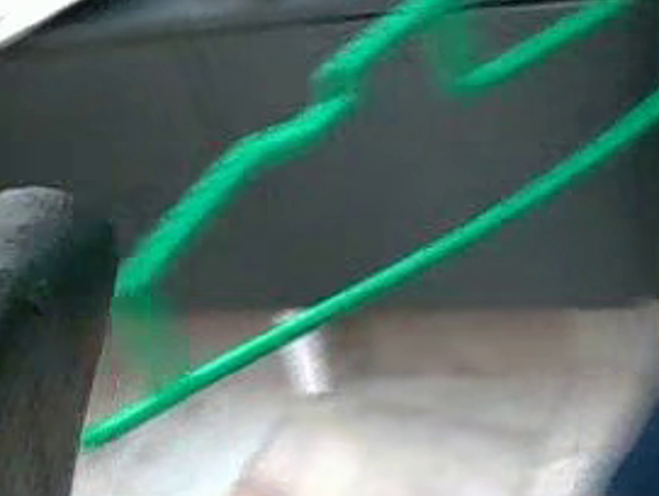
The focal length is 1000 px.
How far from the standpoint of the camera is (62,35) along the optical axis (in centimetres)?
84.5

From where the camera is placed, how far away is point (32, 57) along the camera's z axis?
850mm

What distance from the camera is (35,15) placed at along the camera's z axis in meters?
0.869

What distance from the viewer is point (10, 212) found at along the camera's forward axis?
0.291 feet

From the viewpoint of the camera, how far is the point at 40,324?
0.250 ft

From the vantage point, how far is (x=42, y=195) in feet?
0.310

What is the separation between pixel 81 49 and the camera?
837 mm

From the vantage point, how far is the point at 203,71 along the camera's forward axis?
83.0 cm

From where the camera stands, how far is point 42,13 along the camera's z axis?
0.870 meters
